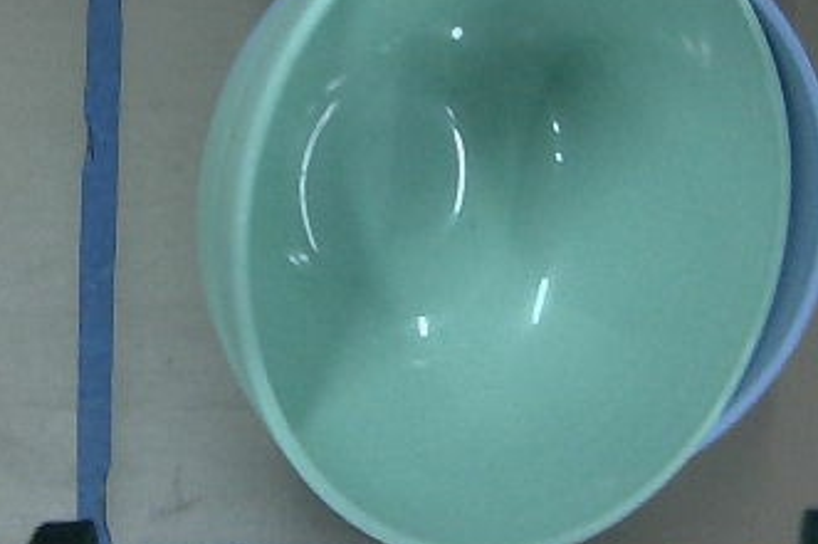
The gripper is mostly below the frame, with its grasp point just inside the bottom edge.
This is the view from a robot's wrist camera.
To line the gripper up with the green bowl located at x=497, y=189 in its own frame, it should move 2.9 cm to the right and 2.1 cm up.
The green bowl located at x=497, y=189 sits 18.1 cm from the gripper's fingertips.
